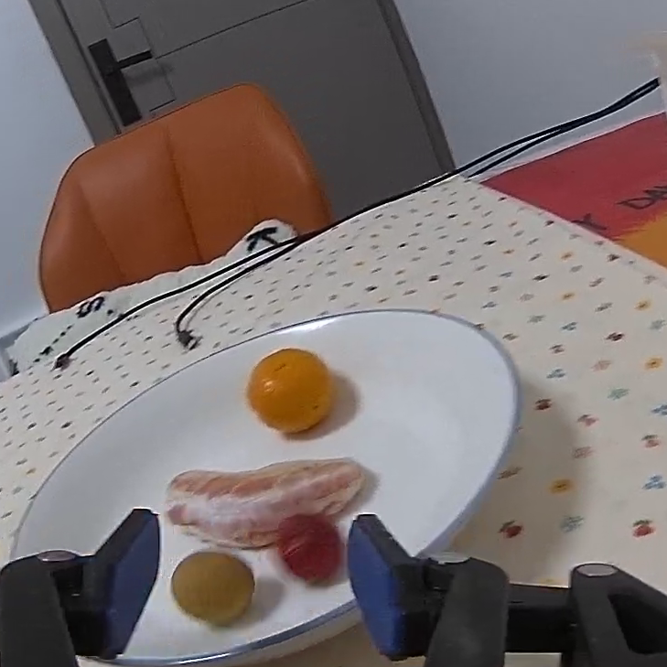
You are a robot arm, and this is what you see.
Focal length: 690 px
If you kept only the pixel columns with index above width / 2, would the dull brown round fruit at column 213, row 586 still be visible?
no
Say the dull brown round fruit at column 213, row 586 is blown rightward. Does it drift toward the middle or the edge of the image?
the middle
